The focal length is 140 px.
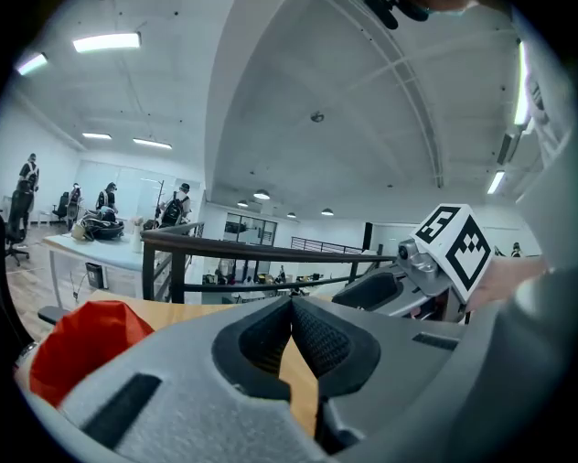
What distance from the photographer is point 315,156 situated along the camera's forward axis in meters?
3.548

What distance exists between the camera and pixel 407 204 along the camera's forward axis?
417.2cm

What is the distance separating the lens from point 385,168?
3337 millimetres

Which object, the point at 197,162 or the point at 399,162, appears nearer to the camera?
the point at 399,162

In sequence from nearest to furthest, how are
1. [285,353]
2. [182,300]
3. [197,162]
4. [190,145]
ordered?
[285,353], [182,300], [190,145], [197,162]

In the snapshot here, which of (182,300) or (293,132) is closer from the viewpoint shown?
(182,300)

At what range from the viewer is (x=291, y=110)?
2.147 m

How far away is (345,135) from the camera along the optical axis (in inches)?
101.11

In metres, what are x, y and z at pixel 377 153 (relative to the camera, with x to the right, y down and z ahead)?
(2.241, -1.976, 2.853)

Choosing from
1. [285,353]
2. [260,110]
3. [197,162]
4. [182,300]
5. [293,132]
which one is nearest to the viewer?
[285,353]

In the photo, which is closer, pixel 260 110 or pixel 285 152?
pixel 260 110

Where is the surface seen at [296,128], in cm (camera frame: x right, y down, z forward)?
(17.2, -229.0, 262.9)

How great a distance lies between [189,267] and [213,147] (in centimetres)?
227.6

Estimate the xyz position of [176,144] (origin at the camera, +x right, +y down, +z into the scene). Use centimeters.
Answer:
(-355.4, -272.4, 314.5)

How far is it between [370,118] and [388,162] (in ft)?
5.297

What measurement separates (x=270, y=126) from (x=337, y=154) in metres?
1.835

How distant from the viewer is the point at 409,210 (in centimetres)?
417.7

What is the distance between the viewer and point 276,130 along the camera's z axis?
275.8cm

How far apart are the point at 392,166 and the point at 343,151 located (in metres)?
1.561

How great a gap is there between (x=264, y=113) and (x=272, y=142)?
35.19 inches

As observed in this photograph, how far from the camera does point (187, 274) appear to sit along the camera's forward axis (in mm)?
2106

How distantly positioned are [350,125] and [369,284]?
10.754 feet

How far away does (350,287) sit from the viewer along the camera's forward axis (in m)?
0.191
